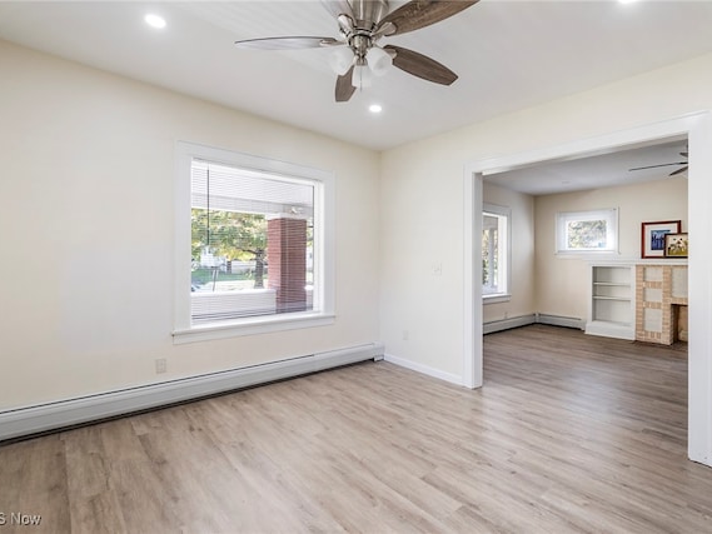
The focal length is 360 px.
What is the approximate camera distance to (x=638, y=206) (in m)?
6.12

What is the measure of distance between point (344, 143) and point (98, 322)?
3.13 m

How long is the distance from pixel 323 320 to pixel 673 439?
332cm

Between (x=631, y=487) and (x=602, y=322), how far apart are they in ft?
17.6

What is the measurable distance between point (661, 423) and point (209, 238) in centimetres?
429

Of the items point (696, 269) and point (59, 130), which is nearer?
point (696, 269)

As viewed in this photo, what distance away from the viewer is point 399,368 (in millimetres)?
4414

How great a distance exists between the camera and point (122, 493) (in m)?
2.08

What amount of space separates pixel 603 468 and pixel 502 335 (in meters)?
4.21

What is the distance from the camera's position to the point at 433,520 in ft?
5.95

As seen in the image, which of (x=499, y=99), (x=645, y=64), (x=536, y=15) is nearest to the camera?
(x=536, y=15)

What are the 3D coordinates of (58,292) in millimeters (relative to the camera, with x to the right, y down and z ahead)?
(-2218, 186, 2797)

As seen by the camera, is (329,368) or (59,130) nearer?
(59,130)

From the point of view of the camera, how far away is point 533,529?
174 centimetres

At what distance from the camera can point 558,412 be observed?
3085mm

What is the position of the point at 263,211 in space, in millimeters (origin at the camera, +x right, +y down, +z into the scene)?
(-1005, -604, 3993)

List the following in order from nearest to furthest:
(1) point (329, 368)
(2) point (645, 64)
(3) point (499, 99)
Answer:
(2) point (645, 64), (3) point (499, 99), (1) point (329, 368)

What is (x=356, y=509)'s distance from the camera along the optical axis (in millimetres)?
1918

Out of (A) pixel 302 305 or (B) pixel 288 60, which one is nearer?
(B) pixel 288 60

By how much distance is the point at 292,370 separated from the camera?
398cm

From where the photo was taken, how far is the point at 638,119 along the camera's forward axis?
2600 mm

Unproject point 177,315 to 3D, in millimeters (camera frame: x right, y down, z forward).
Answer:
(-1612, 441, 3338)

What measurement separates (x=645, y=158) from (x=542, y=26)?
3568mm
